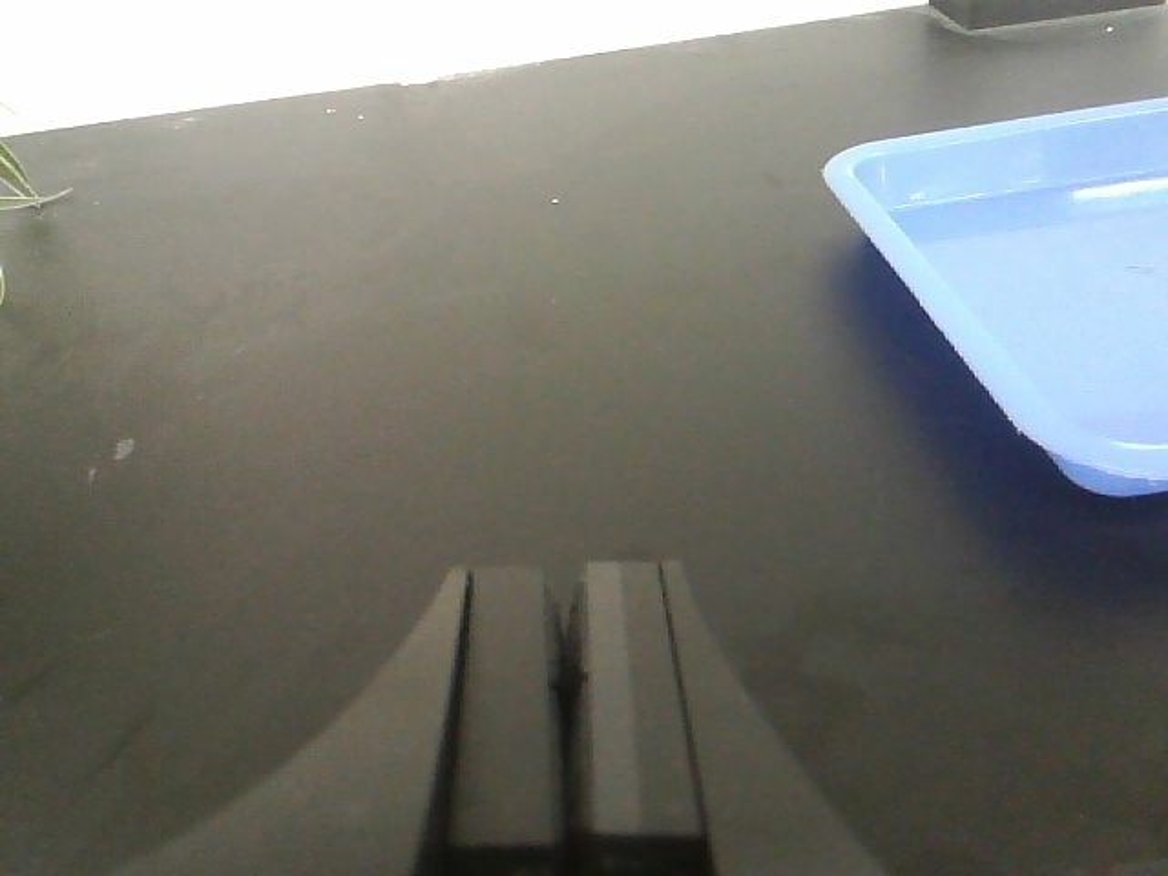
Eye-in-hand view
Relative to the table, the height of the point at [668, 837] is 14.0 cm.
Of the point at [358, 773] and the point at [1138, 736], the point at [358, 773] is higher.
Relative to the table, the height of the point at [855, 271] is 0.0 cm.
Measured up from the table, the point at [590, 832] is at 13.9 cm.
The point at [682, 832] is 14.0 cm above the table.
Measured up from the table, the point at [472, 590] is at 13.0 cm.
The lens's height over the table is 20.9 cm.
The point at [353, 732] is 14.1 cm above the table.
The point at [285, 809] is 14.7 cm above the table.
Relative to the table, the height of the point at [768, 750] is 13.6 cm.
